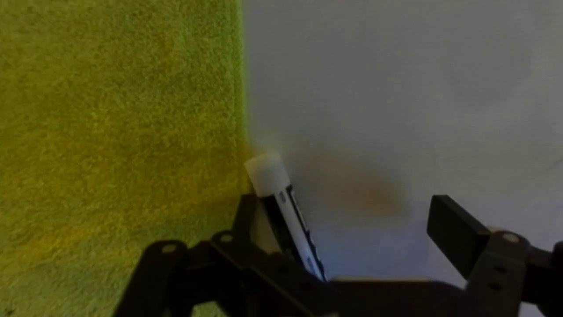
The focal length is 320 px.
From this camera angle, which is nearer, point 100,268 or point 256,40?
point 256,40

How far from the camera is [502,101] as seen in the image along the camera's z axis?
0.515ft

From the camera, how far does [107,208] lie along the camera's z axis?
177 millimetres

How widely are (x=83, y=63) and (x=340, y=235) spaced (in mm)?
160

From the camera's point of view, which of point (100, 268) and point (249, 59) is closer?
point (249, 59)

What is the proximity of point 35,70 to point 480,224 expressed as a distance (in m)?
0.218

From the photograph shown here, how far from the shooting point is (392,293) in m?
0.085

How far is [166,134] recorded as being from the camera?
0.551 feet

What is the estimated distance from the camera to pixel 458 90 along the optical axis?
0.516 ft

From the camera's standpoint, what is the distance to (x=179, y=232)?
0.176 metres

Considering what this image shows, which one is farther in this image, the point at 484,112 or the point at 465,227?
the point at 484,112

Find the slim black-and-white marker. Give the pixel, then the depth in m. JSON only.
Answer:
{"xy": [286, 211], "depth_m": 0.161}

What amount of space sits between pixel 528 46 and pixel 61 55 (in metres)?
0.228

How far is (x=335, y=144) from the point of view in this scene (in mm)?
165

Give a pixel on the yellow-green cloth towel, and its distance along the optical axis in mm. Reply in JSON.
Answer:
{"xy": [119, 132], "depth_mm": 169}

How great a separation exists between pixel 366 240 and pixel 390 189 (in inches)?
1.21

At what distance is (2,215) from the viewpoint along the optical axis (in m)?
0.181

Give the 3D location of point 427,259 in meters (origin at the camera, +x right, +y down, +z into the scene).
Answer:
(0.078, 0.053, 0.173)

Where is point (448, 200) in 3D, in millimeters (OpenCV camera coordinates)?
(72, 17, 141)
